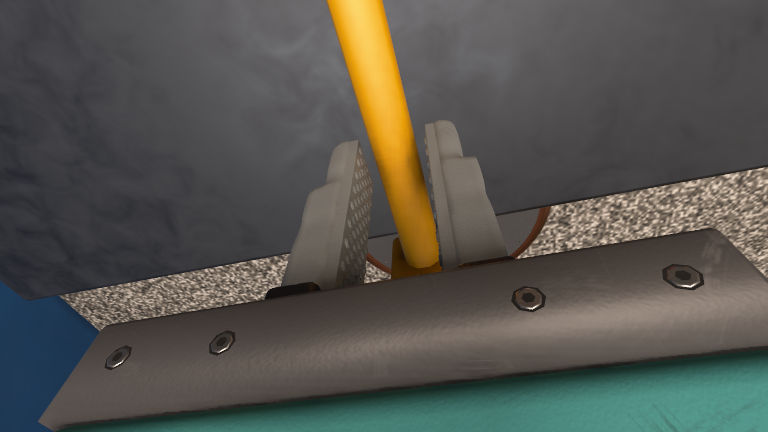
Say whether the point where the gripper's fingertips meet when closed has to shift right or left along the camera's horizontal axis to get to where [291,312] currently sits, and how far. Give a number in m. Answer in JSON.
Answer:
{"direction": "left", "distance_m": 0.021}

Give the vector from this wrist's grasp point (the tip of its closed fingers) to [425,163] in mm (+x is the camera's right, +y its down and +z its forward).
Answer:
(49, -45, 361)

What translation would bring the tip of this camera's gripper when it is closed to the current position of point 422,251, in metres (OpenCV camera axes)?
(0.011, 0.038, 0.009)

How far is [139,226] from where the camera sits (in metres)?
0.590

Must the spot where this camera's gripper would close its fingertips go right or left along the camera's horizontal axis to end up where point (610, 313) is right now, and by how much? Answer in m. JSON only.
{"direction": "right", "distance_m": 0.026}

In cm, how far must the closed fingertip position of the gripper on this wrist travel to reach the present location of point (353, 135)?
35.0

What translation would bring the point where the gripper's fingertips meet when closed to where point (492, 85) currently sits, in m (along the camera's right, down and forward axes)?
(0.118, -0.124, 0.297)

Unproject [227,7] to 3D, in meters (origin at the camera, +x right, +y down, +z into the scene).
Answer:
(-0.160, -0.214, 0.405)

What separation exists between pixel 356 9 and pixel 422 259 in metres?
0.094

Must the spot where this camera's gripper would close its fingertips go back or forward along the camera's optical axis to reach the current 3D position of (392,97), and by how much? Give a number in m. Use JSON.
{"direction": "back", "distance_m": 0.025}

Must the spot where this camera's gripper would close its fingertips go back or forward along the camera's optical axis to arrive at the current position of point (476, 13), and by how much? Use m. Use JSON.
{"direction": "forward", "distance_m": 0.252}

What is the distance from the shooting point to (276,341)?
0.211ft

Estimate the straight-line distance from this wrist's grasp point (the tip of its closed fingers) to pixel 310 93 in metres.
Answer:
0.342

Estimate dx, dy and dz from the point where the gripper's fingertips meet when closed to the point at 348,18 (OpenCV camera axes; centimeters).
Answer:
(-1.5, -3.2, -3.9)

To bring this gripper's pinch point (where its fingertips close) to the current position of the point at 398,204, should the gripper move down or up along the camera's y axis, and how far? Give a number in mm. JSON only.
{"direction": "down", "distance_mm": 19}

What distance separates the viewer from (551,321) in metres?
0.055

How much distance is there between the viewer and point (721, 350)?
47 millimetres

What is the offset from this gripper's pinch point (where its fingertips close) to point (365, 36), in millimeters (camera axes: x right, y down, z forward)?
(-10, -28, -37)
